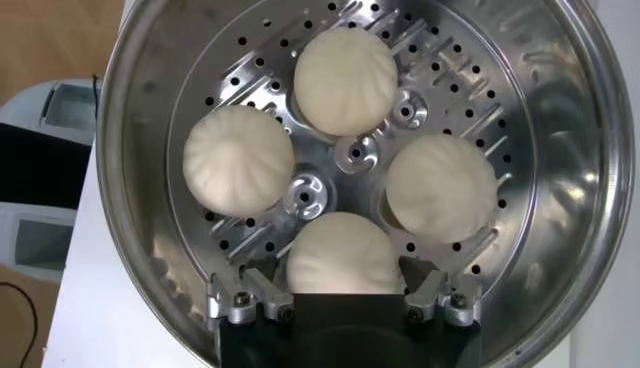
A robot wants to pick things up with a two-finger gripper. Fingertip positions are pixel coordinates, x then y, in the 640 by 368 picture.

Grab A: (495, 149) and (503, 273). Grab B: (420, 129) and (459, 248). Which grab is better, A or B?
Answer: B

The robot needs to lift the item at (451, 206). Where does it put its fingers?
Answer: [[416, 128], [457, 252]]

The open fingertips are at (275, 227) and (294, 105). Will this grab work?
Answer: No

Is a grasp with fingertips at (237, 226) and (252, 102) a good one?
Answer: Yes

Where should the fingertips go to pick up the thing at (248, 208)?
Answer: [[222, 224], [261, 105]]

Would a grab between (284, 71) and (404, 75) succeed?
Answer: Yes

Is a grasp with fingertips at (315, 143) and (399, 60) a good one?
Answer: Yes

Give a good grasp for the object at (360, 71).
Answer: [[282, 80], [405, 95]]

